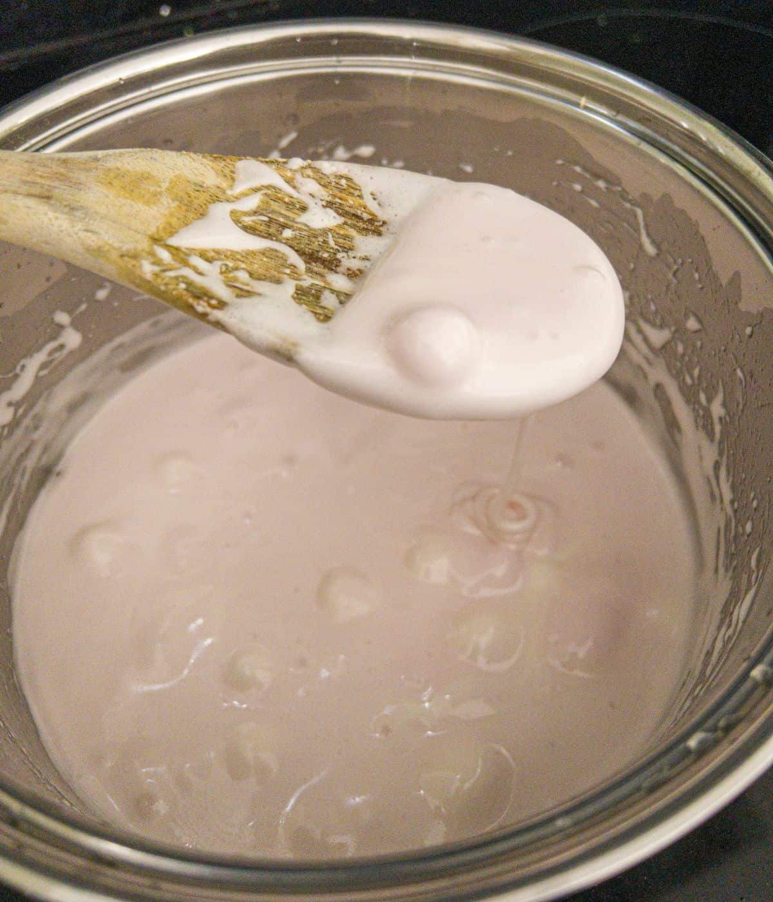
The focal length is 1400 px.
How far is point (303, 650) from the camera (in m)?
0.317
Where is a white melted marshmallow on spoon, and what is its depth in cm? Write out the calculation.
Position in the image: (471, 308)
Edge pixels: (300, 345), (617, 283)
Size in pixels = √((617 − 300)² + (345 − 283)²) = 323 px
Physical size ≈ 6.3 cm
Distance from the camera = focal length × physical size ÷ size in pixels = 1400 × 6.3 ÷ 323 = 27.3 cm
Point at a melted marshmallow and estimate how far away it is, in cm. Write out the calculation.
Position in the image: (343, 611)
Edge pixels: (13, 611), (689, 611)
Size in pixels = 689 − 13 = 676 px
Physical size ≈ 15.7 cm
Distance from the camera = focal length × physical size ÷ size in pixels = 1400 × 15.7 ÷ 676 = 32.5 cm
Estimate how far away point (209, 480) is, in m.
0.351
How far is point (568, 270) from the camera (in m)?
0.281
